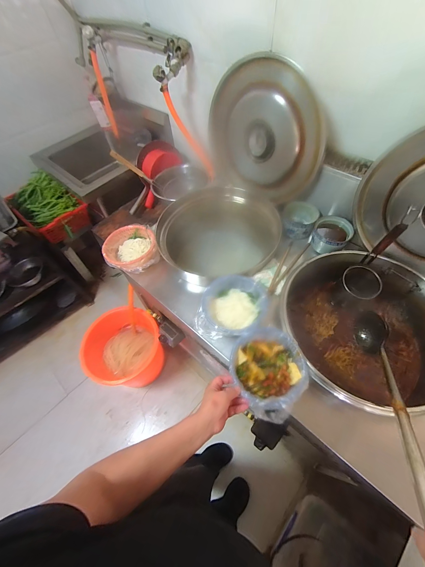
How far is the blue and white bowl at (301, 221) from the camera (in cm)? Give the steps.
Edges: (300, 201), (300, 239)
Real size ≈ 13.4 cm
Size in pixels = 239 − 201 = 38 px
Focal length ≈ 240 px
Depth = focal length × real size / size in pixels = 240 × 13.4 / 38 = 84.6 cm
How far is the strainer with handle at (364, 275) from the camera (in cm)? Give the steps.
Edges: (343, 287), (419, 211)
Real size ≈ 31.3 cm
Size in pixels = √((419 − 343)² + (287 − 211)²) = 107 px
Depth = focal length × real size / size in pixels = 240 × 31.3 / 107 = 70.2 cm
